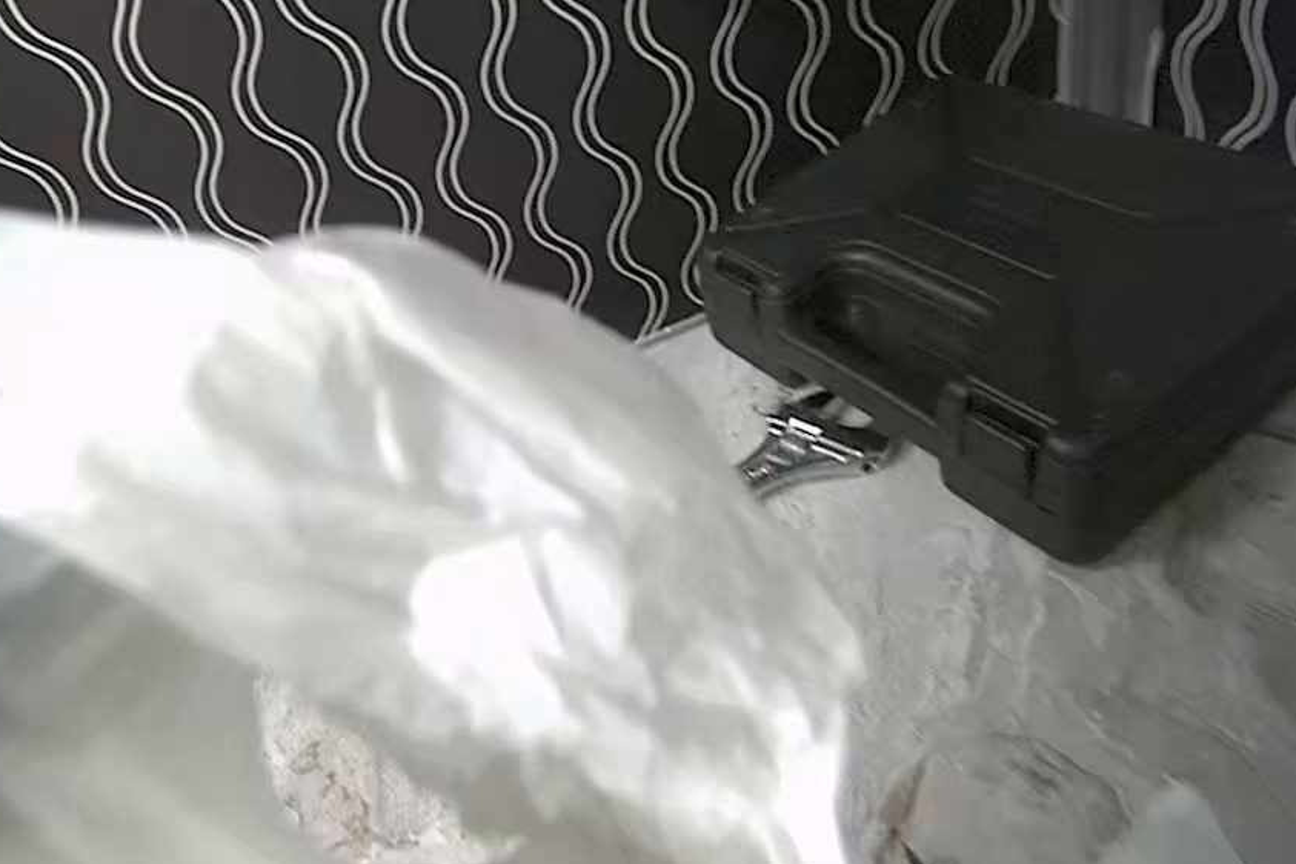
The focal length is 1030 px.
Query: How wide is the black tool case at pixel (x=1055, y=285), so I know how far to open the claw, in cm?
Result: 22.6
